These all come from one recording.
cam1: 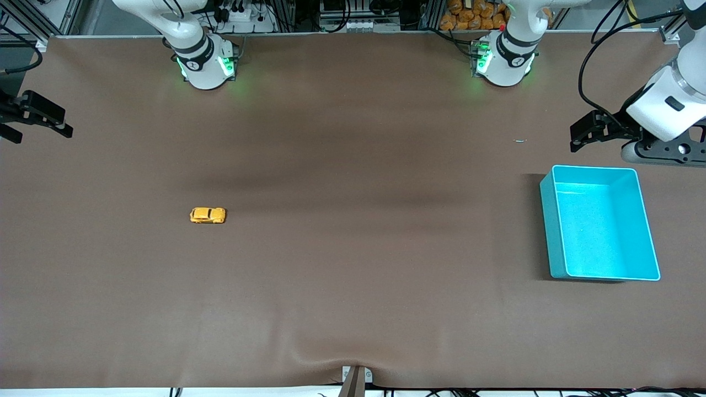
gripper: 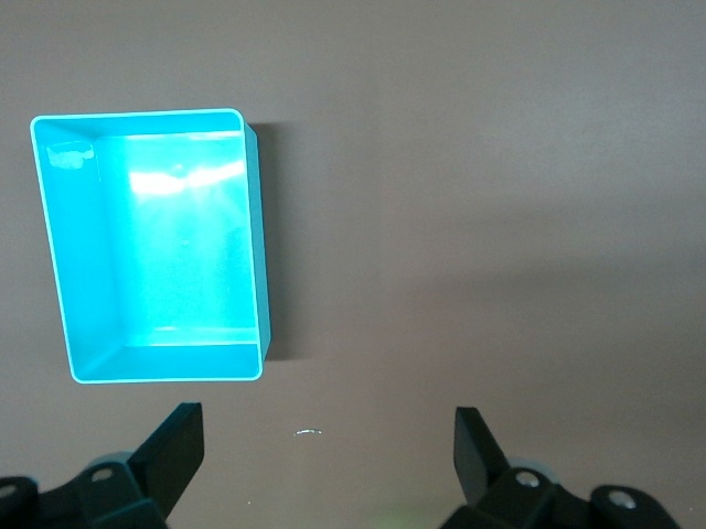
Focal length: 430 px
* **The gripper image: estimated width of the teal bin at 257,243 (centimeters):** 26
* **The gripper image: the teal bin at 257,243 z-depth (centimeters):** 55
